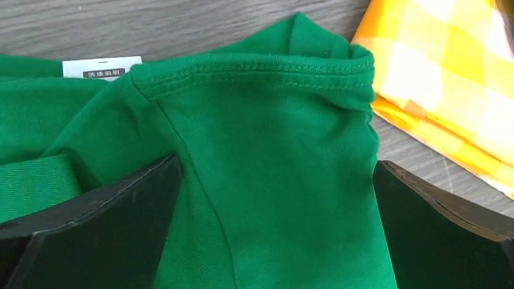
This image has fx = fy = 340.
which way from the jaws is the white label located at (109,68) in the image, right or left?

Left.

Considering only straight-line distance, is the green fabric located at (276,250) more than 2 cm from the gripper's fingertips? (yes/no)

Yes.

